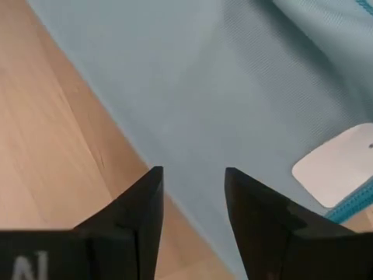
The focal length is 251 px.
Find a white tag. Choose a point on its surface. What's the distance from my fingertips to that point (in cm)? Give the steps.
Where the fingertips would meet: at (198, 183), depth ~ 10.9 cm
White tag: at (345, 164), depth ~ 15.0 cm
Forward = object depth - fingertip depth = 15.0 - 10.9 = 4.1 cm
Right of the fingertips ~ 9.4 cm
Down from the fingertips ~ -0.4 cm
Distance = sqrt(forward**2 + right**2 + down**2) = sqrt(4.1**2 + 9.4**2 + (-0.4)**2) = 10.3 cm
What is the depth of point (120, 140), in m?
0.16
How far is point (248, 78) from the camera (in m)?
0.15
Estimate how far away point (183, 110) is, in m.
0.15
